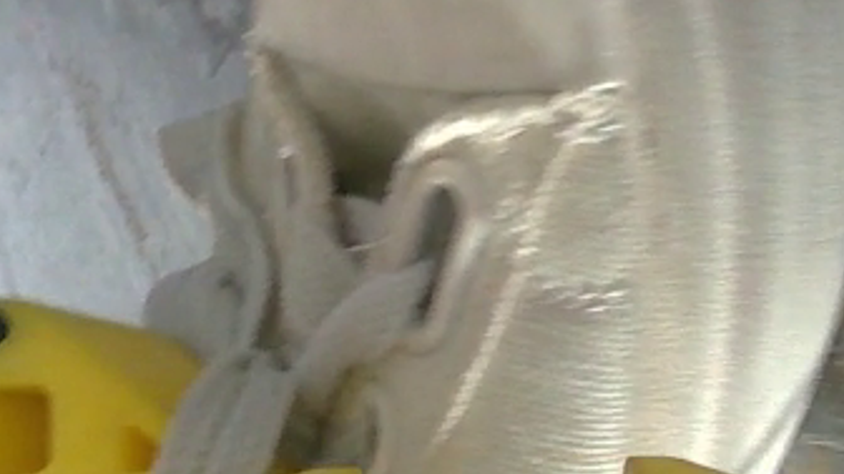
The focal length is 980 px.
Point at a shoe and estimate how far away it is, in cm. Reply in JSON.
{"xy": [536, 176], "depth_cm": 10.6}
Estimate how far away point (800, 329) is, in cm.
12.6
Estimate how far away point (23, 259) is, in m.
0.37
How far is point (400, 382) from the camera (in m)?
0.12
